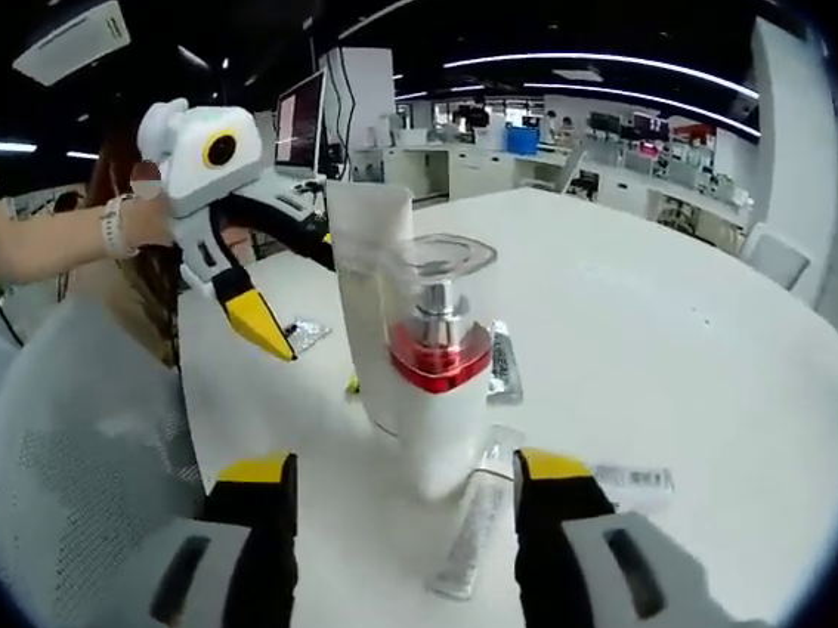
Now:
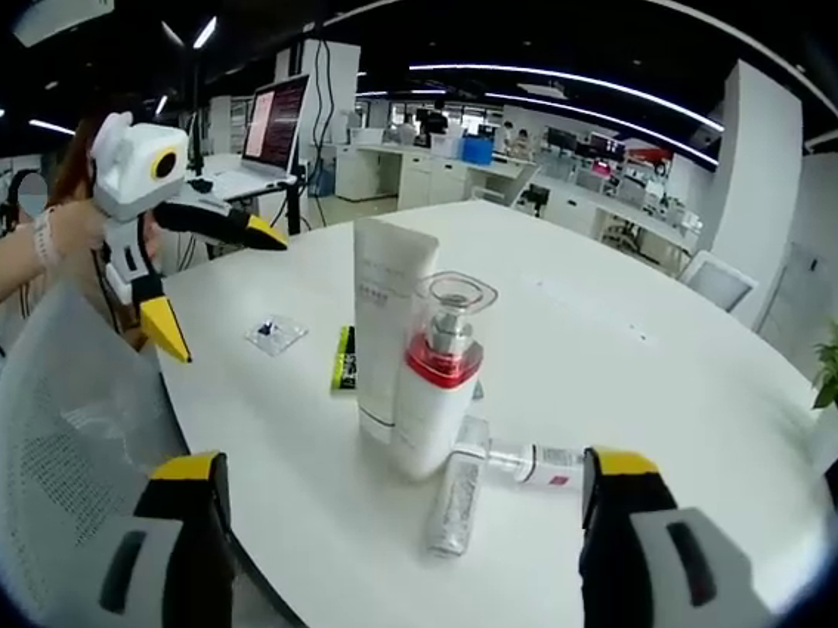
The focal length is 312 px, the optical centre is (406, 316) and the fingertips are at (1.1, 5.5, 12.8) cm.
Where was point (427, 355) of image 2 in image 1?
[410, 346]
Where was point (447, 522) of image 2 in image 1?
[459, 557]
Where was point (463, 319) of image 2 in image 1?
[453, 293]
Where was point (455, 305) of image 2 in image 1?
[439, 272]
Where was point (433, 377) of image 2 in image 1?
[417, 374]
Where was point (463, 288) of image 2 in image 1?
[450, 251]
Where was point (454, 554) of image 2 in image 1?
[460, 598]
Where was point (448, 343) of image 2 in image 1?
[437, 329]
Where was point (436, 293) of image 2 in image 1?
[416, 262]
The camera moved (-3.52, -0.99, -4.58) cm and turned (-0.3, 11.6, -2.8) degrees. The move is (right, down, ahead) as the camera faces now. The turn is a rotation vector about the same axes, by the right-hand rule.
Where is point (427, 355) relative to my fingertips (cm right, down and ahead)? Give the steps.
In image 1: (410, 346)
Lens distortion: small
Corrected for the turn = (410, 346) rotated by (0.3, -11.6, 2.8) degrees = (345, 343)
Disparity in x = 345 - 427 = -82 px
Pixels from centre = 345 - 406 = -61 px
Depth = (focal length * move right - pixels from centre * move ahead) / disparity = (312 * (-3.52) - (-61) * (-4.58)) / (-82) = (-1098.24 - 279.38) / (-82) = -1377.62 / (-82) = 16.8 cm
Right of the camera = (x - centre x) * depth / focal length = (427 - 406) * 16.8 / 312 = 1.1 cm
Down from the camera = (y - centre y) * depth / focal length = (355 - 316) * 16.8 / 312 = 2.1 cm
From the fingertips = (right, down, depth) - fingertips = (1.1, 2.1, 16.8) - (1.1, 5.5, 12.8) = (0.0, -3.4, 4.0) cm
Between the fingers? no
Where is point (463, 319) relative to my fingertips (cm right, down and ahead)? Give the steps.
In image 1: (453, 293)
Lens distortion: small
Corrected for the turn = (453, 293) rotated by (0.3, -11.6, 2.8) degrees = (391, 292)
Disparity in x = 391 - 463 = -72 px
Pixels from centre = 391 - 406 = -15 px
Depth = (focal length * move right - pixels from centre * move ahead) / disparity = (312 * (-3.52) - (-15) * (-4.58)) / (-72) = (-1098.24 - 68.7) / (-72) = -1166.94 / (-72) = 16.2 cm
Right of the camera = (x - centre x) * depth / focal length = (463 - 406) * 16.2 / 312 = 3.0 cm
Down from the camera = (y - centre y) * depth / focal length = (319 - 316) * 16.2 / 312 = 0.2 cm
From the fingertips = (right, down, depth) - fingertips = (3.0, 0.2, 16.2) - (1.1, 5.5, 12.8) = (1.9, -5.3, 3.4) cm
Between the fingers? no
